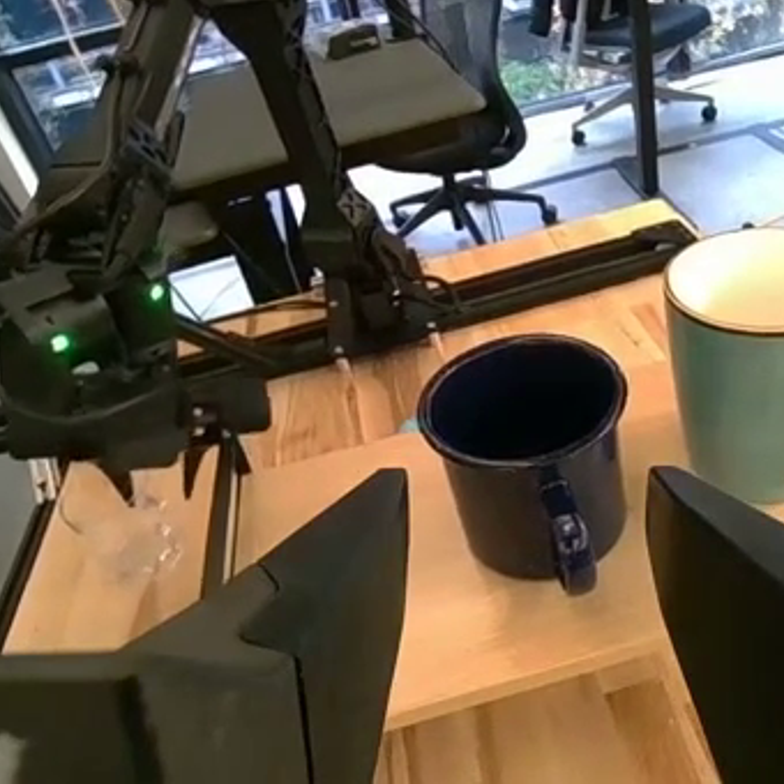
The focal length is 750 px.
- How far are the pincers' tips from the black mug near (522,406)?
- About 307 mm from the black mug near (522,406).
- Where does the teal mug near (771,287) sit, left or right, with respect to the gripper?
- My answer: right.
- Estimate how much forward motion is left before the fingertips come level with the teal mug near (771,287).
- Close to 244 mm.
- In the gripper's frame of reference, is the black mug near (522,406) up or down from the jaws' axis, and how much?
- Go 109 mm down.
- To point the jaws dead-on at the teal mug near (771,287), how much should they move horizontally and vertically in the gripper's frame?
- It's 133 mm right and 30 mm down in the gripper's frame.
